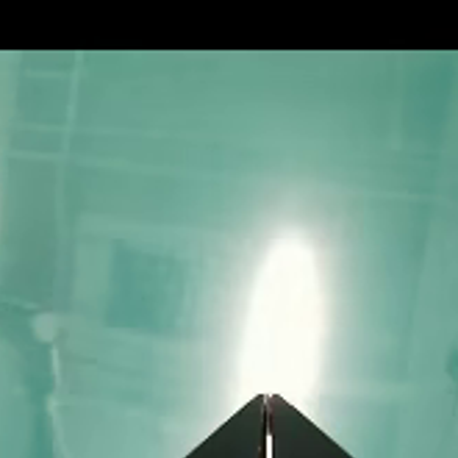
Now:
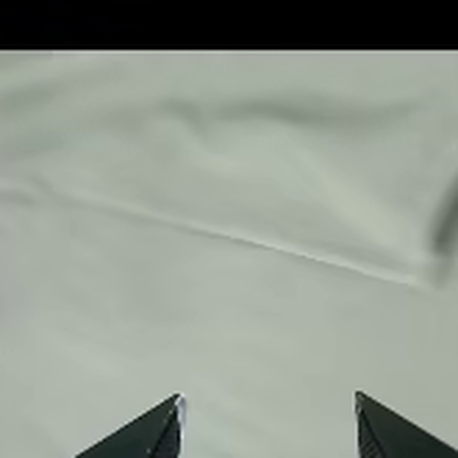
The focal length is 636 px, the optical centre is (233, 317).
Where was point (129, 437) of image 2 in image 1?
on the gripper
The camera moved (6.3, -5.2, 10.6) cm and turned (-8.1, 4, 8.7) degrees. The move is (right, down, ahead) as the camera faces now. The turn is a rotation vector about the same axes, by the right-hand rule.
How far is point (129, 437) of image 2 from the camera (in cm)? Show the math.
Same point in image 1: it moves with the camera, so can't triangulate
Estimated depth ≈ 13.7 cm
